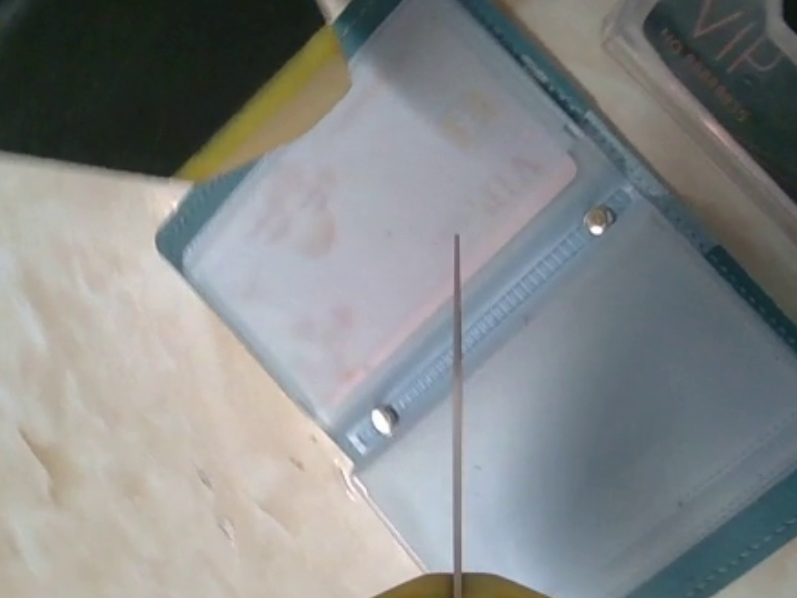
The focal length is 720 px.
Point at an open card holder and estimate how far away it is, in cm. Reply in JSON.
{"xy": [675, 389], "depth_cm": 15.0}
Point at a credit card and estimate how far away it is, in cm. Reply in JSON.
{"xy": [402, 170], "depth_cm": 16.8}
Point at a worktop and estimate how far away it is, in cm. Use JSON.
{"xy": [73, 443], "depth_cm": 21.2}
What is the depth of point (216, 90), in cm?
10.2
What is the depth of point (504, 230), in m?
0.17
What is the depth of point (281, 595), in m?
0.20
